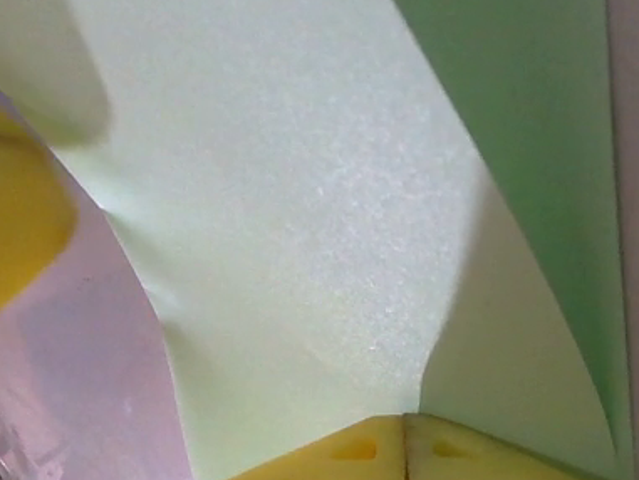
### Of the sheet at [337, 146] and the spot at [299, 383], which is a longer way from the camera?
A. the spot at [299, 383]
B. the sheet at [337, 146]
A

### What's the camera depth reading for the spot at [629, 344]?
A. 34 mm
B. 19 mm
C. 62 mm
C

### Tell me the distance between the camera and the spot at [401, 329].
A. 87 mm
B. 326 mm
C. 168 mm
A

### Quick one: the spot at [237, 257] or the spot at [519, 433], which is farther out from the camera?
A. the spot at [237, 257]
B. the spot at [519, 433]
A

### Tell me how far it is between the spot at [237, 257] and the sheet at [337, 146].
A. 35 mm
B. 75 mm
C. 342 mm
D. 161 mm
A

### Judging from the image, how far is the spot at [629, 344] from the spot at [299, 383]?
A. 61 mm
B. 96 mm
A

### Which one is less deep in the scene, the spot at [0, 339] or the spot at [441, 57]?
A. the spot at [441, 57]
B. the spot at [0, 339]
A

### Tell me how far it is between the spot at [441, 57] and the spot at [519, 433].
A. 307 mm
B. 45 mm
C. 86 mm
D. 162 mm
B

